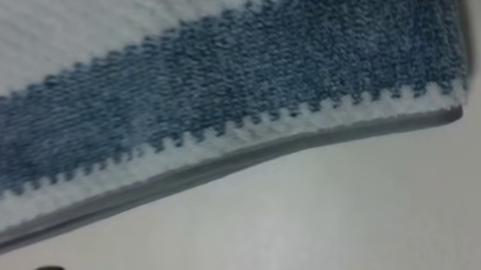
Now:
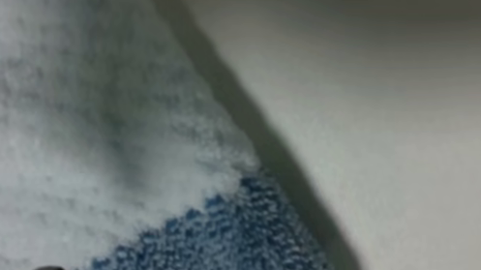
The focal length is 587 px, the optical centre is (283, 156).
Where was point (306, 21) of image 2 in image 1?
out of view
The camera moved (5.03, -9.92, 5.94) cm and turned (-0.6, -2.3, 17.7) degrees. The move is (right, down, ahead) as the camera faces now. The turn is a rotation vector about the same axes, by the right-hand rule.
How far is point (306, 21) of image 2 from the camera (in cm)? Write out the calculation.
Match in image 1: out of view, so can't triangulate
Estimated depth ≈ 14.9 cm
